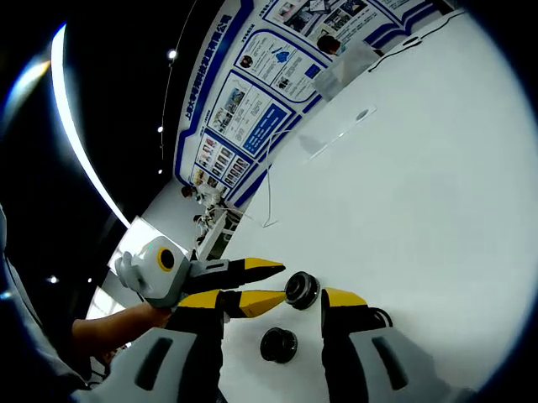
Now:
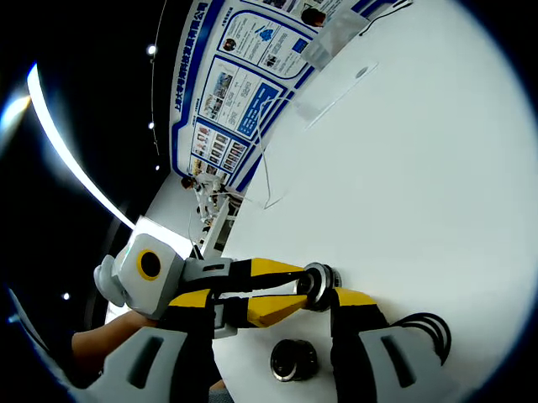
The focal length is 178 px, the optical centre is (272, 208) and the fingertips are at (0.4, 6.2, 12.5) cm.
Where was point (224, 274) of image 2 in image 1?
[224, 269]
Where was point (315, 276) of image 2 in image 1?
[301, 281]
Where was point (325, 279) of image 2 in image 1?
[308, 284]
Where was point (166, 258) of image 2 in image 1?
[179, 255]
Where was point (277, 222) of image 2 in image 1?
[274, 240]
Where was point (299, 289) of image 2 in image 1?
[287, 289]
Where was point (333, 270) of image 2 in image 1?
[315, 279]
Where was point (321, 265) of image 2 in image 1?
[307, 274]
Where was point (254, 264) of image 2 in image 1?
[247, 262]
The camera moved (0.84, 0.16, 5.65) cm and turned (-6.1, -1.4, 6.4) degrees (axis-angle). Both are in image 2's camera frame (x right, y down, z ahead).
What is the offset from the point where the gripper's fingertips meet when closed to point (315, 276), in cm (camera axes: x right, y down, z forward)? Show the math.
Same point in image 1: (301, 281)
Lens distortion: too large to triangulate
Depth by eye ~ 13.3 cm
Right of the camera ~ 3.5 cm
Down from the camera ~ 5.5 cm
Offset = (right, down, depth) - fingertips = (3.5, 5.5, 13.3) - (0.4, 6.2, 12.5) = (3.1, -0.7, 0.8) cm
Between the fingers? maybe
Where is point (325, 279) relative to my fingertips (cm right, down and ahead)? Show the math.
Same point in image 1: (308, 284)
Lens distortion: small
With the camera's turn undone = (308, 284) rotated by (6.1, 1.4, -6.4) degrees = (318, 258)
Shift in y = 258 - 279 = -21 px
Pixels from centre = 258 - 208 = 50 px
Depth = (focal length * move down - pixels from centre * move ahead) / shift = (178 * 0.16 - 50 * 5.65) / (-21) = (28.48 - 282.5) / (-21) = -254.02 / (-21) = 12.1 cm
Right of the camera ~ 4.0 cm
Down from the camera ~ 5.3 cm
Offset = (right, down, depth) - fingertips = (4.0, 5.3, 12.1) - (0.4, 6.2, 12.5) = (3.6, -0.9, -0.4) cm
Between the fingers? maybe
